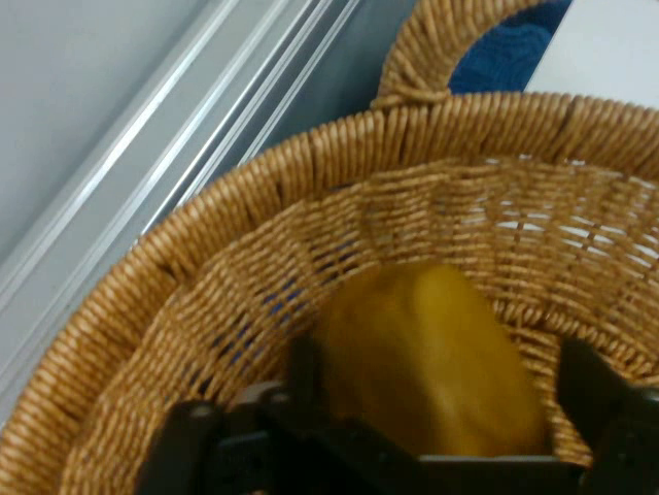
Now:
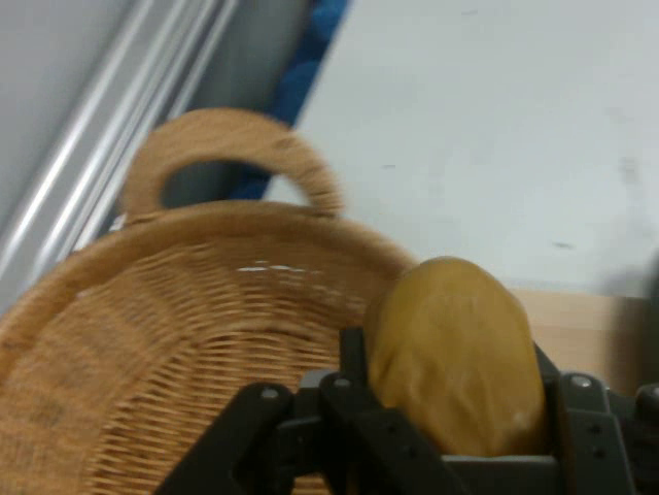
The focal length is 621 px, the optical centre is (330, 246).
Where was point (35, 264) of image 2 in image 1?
[144, 180]
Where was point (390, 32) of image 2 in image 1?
out of view
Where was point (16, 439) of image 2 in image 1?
[134, 426]
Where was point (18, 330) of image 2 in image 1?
[180, 246]
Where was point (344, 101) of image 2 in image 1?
[625, 25]
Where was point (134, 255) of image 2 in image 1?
[375, 162]
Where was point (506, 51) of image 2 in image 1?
out of view
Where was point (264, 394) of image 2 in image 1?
on the gripper
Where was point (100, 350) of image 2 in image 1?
[274, 306]
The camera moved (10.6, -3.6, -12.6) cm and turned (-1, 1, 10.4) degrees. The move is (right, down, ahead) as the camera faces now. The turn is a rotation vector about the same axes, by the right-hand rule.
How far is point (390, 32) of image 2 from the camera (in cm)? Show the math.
Same point in image 1: out of view, so can't triangulate
Depth ~ 44.7 cm
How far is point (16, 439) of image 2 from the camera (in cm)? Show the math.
Same point in image 1: (134, 426)
Lens distortion: small
Corrected for the turn = (134, 426) rotated by (1, -1, -10.4) degrees = (158, 449)
Parallax in x = 158 - 16 = 142 px
Pixels from centre = 158 - 330 = -172 px
Depth = (focal length * move right - pixels from centre * move ahead) / parallax = (621 * 10.6 - (-172) * (-12.6)) / 142 = (6582.6 - 2167.2) / 142 = 4415.4 / 142 = 31.1 cm
